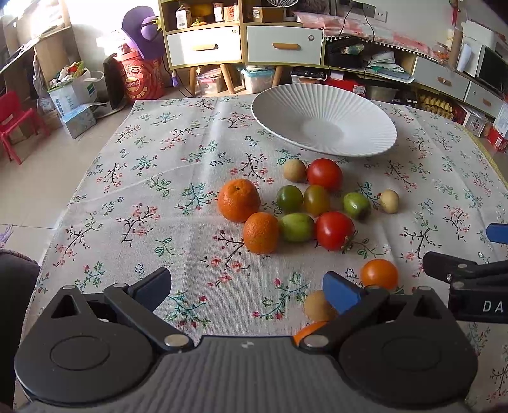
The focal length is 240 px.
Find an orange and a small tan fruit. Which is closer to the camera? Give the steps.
Orange: at (262, 225), depth ≈ 19.4 cm
Small tan fruit: at (295, 169), depth ≈ 25.2 cm
Comparison: 19.4 < 25.2
Answer: orange
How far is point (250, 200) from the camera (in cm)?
21.6
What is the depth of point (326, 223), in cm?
19.8
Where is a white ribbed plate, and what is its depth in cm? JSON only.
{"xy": [318, 118], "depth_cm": 33.7}
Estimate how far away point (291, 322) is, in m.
0.173
